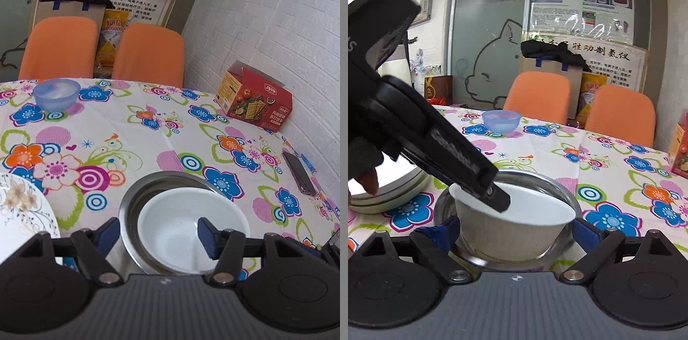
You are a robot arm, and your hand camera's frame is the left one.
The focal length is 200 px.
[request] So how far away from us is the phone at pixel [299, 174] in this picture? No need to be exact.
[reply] 453 mm.
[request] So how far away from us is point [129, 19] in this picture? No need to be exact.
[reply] 1017 mm.
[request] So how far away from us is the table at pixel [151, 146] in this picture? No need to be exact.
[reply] 343 mm.
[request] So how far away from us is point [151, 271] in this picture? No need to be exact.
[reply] 153 mm.
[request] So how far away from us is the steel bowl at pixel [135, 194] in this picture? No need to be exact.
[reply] 210 mm.
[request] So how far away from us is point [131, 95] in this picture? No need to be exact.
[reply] 460 mm.
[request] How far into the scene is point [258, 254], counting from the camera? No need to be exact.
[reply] 92 mm.
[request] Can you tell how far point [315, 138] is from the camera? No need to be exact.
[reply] 502 mm.
